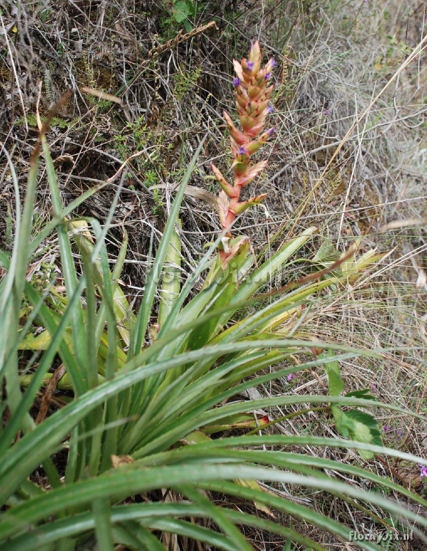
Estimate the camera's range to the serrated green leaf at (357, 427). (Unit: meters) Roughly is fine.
0.60m from the camera.
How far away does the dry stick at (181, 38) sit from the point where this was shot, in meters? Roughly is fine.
Close to 0.92m.
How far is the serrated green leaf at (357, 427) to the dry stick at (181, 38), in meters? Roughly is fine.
0.73m
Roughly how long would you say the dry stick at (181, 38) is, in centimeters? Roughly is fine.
I'd say 13cm.
